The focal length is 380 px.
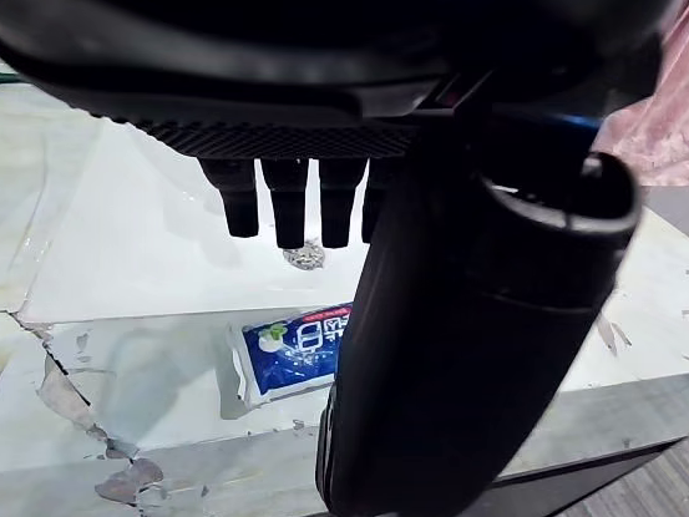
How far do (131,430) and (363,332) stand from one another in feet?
0.638

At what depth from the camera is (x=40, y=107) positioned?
0.485 metres

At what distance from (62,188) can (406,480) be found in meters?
0.420

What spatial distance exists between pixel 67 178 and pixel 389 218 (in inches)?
16.80

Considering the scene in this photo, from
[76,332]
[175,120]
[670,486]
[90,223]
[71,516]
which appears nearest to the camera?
[175,120]

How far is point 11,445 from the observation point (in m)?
0.185

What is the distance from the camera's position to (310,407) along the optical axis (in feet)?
0.727

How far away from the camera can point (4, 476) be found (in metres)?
0.176

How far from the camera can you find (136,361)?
231 millimetres

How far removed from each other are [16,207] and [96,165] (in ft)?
0.320

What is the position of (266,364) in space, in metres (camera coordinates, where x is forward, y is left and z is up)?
(0.240, 0.051, -0.068)

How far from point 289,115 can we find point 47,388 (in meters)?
0.238

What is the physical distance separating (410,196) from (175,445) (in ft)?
0.669

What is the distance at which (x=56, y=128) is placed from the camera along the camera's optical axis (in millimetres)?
450

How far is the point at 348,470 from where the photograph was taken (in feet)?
0.236

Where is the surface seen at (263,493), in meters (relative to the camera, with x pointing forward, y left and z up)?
(0.227, 0.050, -0.144)

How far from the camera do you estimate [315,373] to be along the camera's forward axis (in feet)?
0.783

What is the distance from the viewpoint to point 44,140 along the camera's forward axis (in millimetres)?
424

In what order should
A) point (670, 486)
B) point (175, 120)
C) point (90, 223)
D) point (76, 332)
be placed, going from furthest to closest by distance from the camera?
point (670, 486) > point (90, 223) > point (76, 332) > point (175, 120)

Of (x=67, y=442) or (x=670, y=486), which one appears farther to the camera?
(x=670, y=486)

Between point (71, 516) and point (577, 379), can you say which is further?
point (577, 379)

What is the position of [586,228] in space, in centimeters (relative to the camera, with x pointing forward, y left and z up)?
(4.7, -3.0, 0.4)

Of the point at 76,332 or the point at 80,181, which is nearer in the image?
the point at 76,332
